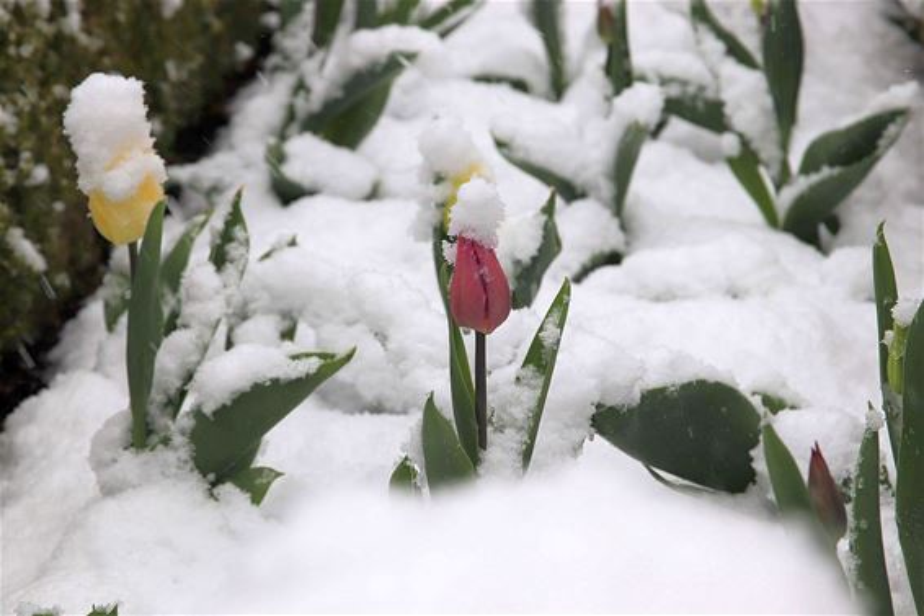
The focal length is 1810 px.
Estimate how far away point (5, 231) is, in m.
1.471
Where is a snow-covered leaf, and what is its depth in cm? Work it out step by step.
Pixel: (146, 325)
Opposite edges: (136, 446), (162, 201)
Size in pixels = √((162 − 136)² + (446 − 201)²) = 246 px
True size ≈ 16.3 cm
Distance = focal length × true size ÷ size in pixels = 1810 × 16.3 ÷ 246 = 119.9 cm
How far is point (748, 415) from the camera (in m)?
1.195
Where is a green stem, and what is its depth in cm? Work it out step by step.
Pixel: (482, 389)
Opposite edges: (480, 332), (482, 450)
Size in pixels = √((482 − 480)² + (450 − 332)²) = 118 px
True size ≈ 7.3 cm
Distance = focal length × true size ÷ size in pixels = 1810 × 7.3 ÷ 118 = 112.0 cm
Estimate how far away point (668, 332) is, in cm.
146.2
